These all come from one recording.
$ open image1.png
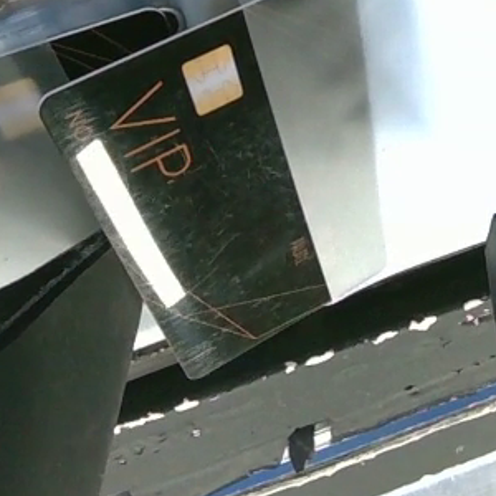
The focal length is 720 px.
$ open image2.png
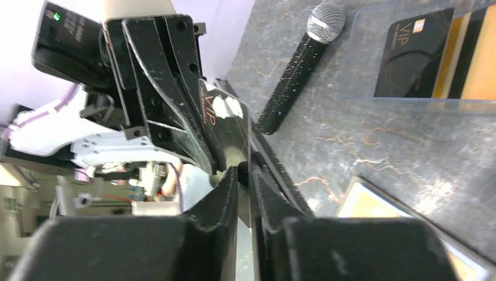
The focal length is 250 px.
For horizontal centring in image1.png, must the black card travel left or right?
right
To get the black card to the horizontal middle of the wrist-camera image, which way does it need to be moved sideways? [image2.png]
left
